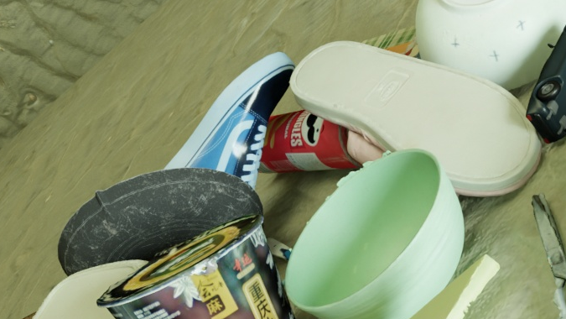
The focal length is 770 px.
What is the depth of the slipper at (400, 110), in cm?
67.7
